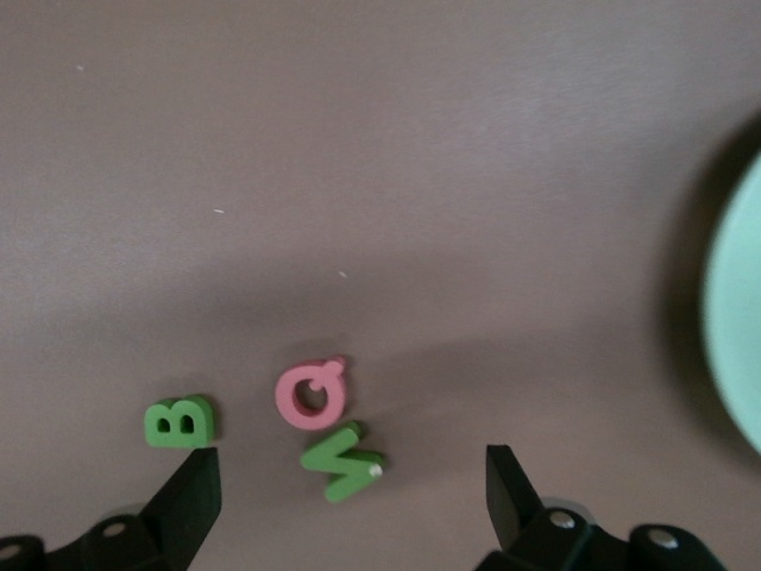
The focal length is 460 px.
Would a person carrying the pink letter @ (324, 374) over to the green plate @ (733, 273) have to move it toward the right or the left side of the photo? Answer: Right
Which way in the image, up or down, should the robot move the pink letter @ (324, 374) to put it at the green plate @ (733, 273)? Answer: Up
